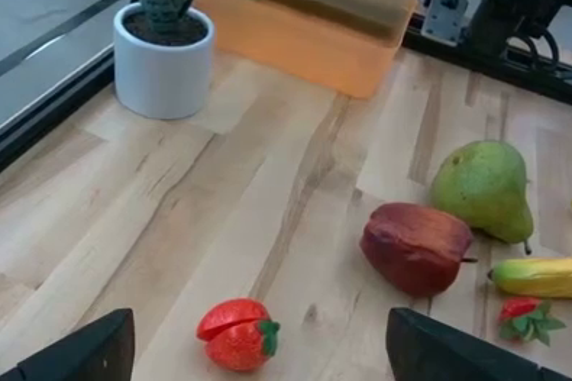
1. To widen the gap between the apple and the strawberry at x=235, y=335 by moving only the strawberry at x=235, y=335, should it be shoved left or right in the image? Return JSON.
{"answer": "left"}
2. If we want the apple and the strawberry at x=235, y=335 less likely to touch, which way should the strawberry at x=235, y=335 be nudged sideways in the picture, right or left? Return JSON.
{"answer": "left"}
